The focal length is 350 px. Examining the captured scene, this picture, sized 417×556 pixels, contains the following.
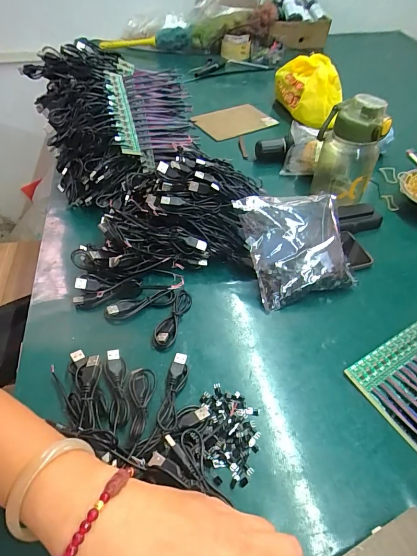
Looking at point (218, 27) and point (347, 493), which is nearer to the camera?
point (347, 493)

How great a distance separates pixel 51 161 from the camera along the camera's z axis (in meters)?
1.339

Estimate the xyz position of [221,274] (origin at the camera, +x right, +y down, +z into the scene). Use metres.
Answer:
(0.019, -0.005, 0.488)

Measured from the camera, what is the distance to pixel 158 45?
1020 millimetres

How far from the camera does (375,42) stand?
106.4 cm

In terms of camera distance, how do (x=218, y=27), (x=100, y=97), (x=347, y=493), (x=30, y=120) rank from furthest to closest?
(x=30, y=120) > (x=218, y=27) > (x=100, y=97) > (x=347, y=493)

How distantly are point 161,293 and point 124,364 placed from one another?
10.4 cm

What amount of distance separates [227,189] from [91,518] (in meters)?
0.390

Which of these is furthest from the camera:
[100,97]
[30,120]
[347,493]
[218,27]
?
[30,120]

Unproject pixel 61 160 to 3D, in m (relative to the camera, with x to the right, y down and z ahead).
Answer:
(-0.230, -0.184, 0.548)

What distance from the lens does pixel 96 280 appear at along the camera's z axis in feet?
1.453

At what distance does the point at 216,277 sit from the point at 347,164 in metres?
0.317

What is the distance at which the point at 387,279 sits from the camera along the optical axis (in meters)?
0.501

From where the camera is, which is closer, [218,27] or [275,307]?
[275,307]

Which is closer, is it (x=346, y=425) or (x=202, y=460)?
(x=202, y=460)

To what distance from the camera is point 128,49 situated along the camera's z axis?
1.061 metres

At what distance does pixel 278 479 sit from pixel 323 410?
8.6 cm

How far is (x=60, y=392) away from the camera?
35.6cm

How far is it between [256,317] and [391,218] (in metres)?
0.327

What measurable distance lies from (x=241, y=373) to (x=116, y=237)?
0.233 metres

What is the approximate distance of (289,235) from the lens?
17.65 inches

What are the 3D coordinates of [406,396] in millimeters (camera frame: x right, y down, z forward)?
(211, 127, 375)

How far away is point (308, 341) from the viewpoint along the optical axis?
42.5cm
